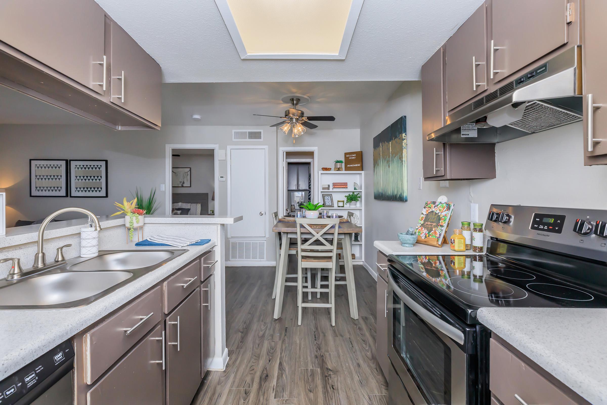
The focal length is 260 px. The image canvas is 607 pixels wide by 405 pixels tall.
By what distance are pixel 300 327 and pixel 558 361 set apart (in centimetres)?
214

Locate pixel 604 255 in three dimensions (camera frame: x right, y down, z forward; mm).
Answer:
(1029, 182, 876)

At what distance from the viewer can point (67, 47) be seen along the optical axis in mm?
1029

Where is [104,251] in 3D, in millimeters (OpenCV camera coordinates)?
(-1146, 282, 1479)

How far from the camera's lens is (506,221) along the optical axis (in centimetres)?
132

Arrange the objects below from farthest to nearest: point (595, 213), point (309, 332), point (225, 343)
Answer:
point (309, 332) → point (225, 343) → point (595, 213)

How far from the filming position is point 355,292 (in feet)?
9.84

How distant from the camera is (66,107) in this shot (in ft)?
4.47

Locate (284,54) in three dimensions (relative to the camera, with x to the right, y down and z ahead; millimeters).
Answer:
(-121, -922, 1600)

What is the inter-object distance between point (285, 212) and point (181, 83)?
2.97 m

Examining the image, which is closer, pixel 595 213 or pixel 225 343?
pixel 595 213

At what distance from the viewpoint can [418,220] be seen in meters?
2.46

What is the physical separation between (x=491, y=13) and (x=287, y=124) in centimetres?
237

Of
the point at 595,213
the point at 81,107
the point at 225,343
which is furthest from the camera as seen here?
the point at 225,343

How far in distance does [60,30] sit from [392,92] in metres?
2.94

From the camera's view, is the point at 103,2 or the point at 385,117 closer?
the point at 103,2

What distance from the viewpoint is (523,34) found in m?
0.93

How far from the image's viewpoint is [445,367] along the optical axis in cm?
89

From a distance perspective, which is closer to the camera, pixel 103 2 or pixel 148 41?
pixel 103 2

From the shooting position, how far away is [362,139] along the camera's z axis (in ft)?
15.0

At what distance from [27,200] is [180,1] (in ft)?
16.4

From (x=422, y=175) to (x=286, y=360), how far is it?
199 centimetres

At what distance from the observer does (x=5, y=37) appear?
0.80 m
